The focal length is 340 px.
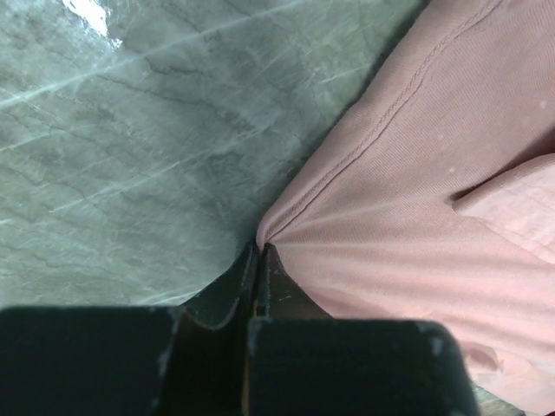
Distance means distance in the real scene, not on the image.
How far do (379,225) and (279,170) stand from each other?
5.4cm

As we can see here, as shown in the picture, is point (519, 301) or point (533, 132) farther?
point (519, 301)

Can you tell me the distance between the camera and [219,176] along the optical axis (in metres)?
0.125

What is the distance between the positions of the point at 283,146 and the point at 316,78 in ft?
0.086

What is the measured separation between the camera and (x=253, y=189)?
132 mm

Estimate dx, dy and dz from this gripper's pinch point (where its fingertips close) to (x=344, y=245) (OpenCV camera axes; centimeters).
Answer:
(3.7, -0.2, 0.4)

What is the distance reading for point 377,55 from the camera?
0.106 metres

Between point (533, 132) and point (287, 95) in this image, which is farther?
point (533, 132)

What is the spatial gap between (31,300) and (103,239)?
51 millimetres

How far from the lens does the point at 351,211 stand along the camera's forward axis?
0.142 metres

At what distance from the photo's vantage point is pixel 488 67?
11.4 cm

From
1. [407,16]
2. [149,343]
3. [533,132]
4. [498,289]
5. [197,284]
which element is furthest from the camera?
[498,289]

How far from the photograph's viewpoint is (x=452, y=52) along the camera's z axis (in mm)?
109

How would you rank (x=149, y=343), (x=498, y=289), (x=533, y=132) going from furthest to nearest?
(x=498, y=289)
(x=533, y=132)
(x=149, y=343)

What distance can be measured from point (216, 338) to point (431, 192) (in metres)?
0.125

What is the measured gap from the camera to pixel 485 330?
25.2 cm

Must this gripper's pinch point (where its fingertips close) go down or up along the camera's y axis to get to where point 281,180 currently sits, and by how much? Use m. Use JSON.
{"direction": "up", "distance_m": 0.029}

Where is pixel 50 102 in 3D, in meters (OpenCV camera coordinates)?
(-0.065, -0.031, 0.097)

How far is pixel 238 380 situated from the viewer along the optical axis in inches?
2.46

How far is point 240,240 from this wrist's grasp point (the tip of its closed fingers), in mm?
11

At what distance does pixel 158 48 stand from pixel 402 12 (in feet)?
0.234

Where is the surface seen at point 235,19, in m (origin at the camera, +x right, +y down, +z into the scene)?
(-0.011, -0.052, 0.092)

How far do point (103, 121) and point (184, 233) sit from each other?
54 mm

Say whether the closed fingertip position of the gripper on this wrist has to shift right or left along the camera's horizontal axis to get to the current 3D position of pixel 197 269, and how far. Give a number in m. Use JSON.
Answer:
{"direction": "left", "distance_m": 0.030}

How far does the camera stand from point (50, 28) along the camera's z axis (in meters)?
0.085

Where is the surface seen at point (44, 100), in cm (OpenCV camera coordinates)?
(-6.6, -3.1, 9.6)

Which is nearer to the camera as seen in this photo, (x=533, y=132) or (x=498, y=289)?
(x=533, y=132)
